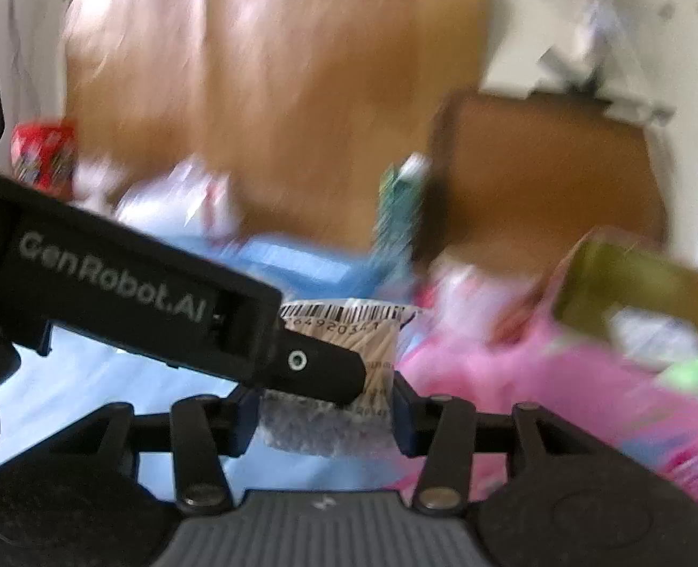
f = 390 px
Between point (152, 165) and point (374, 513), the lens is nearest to point (374, 513).
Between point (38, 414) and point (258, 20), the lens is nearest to point (38, 414).
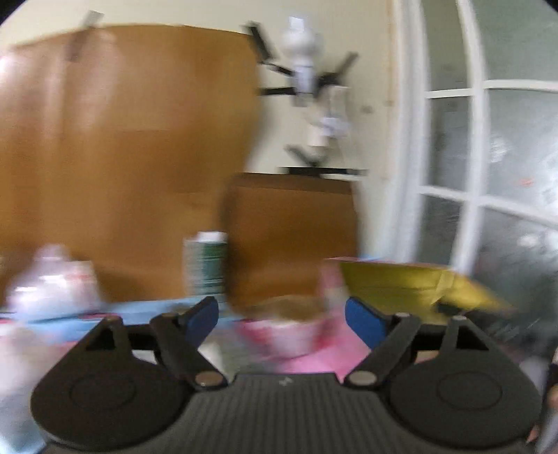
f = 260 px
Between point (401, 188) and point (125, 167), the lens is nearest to point (125, 167).
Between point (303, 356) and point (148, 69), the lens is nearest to point (303, 356).
